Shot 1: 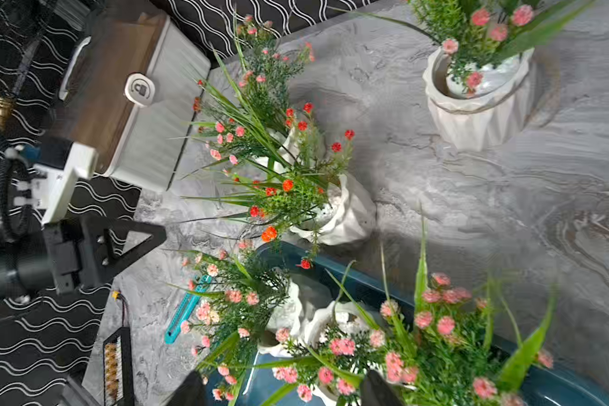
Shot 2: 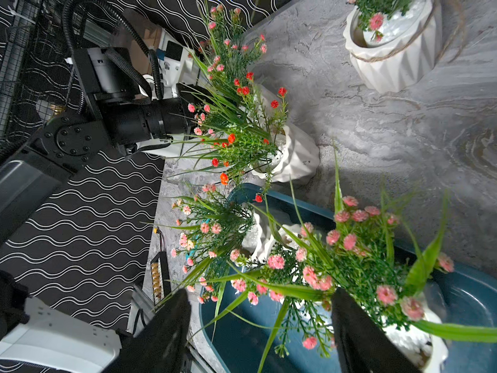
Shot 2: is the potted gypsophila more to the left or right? Right.
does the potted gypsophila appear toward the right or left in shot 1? Right.
